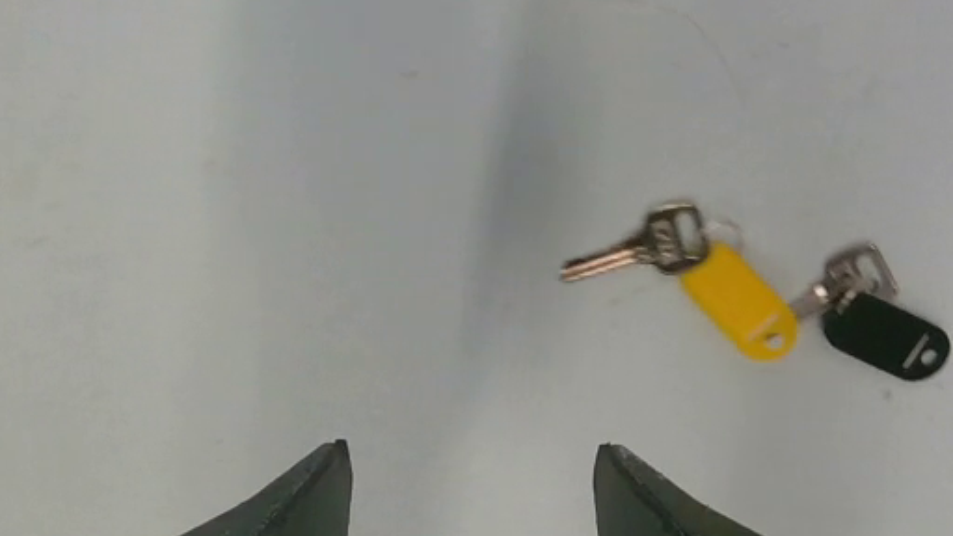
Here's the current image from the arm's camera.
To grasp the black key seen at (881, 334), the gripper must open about 2.2 cm.
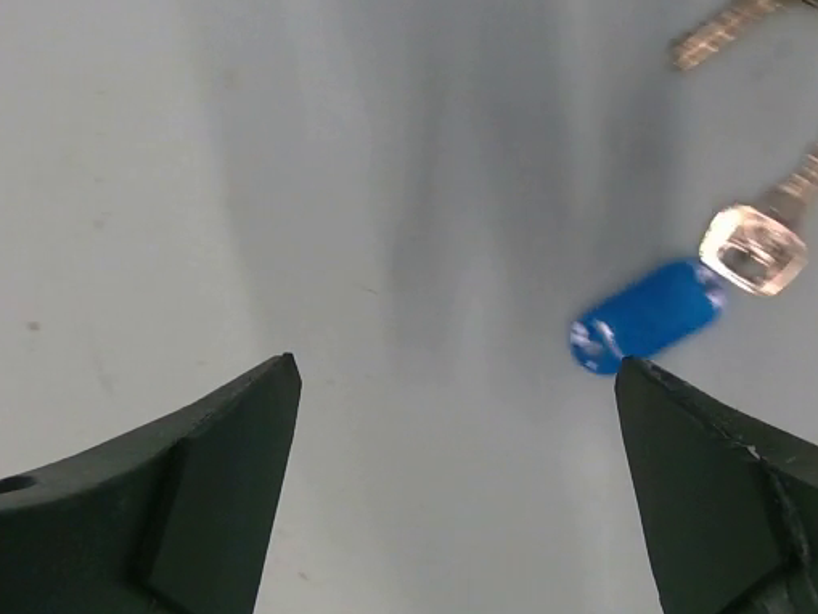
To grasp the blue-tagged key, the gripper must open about 2.2 cm.
